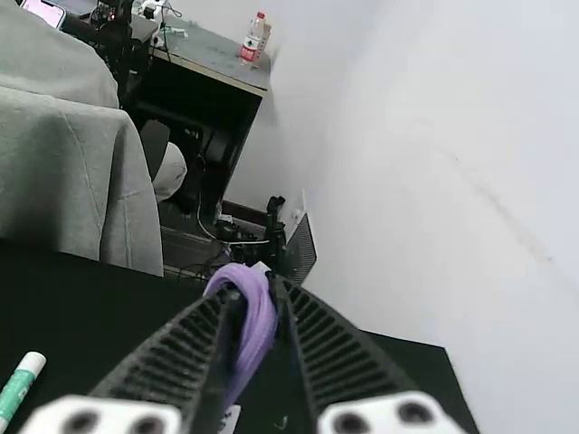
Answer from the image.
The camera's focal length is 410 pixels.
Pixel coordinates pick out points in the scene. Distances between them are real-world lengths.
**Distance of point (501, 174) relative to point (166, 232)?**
151.0 cm

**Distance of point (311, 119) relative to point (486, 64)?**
121.2 cm

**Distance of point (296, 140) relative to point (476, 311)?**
155.7 cm

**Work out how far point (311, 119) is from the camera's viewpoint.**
206.0 cm

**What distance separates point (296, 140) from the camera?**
215.6 cm

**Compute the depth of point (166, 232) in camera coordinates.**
191.9 cm

